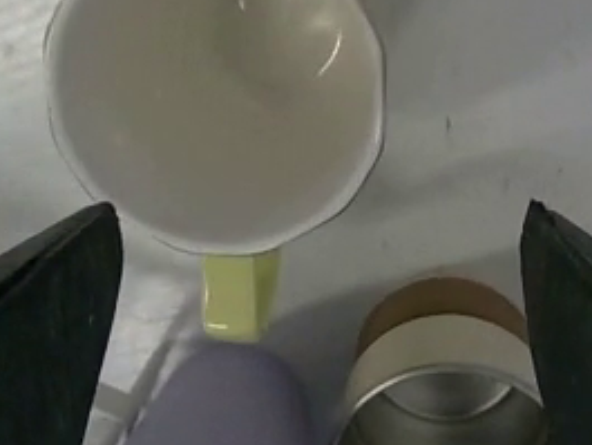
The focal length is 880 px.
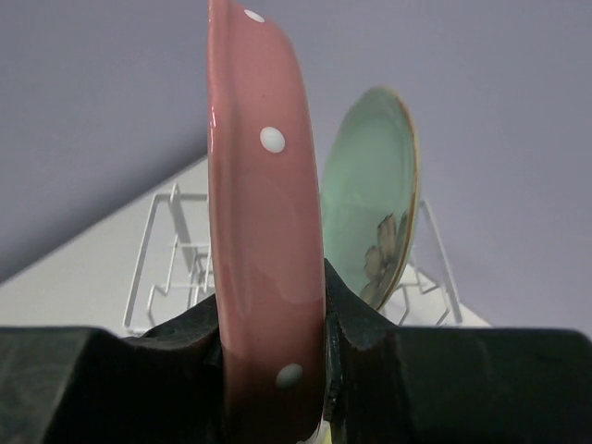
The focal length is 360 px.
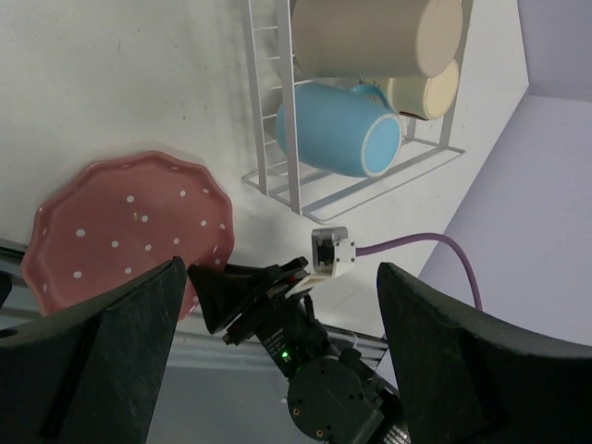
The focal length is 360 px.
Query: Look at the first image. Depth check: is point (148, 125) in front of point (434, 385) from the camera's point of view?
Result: Yes
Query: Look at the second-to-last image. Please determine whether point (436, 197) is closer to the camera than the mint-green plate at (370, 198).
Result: No
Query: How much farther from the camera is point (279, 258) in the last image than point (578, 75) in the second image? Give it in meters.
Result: 0.18 metres
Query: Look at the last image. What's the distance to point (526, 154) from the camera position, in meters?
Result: Approx. 0.85 metres
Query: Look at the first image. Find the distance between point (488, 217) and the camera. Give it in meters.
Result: Approx. 0.33 metres
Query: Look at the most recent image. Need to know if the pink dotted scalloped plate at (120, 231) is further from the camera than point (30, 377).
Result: Yes
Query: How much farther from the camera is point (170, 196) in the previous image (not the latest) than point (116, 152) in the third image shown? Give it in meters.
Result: 0.07 metres
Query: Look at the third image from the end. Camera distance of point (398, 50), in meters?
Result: Approx. 0.31 metres
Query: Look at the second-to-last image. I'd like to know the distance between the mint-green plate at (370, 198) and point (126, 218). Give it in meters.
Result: Approx. 0.52 metres
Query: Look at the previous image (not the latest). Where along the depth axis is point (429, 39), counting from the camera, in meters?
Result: Approx. 0.40 metres
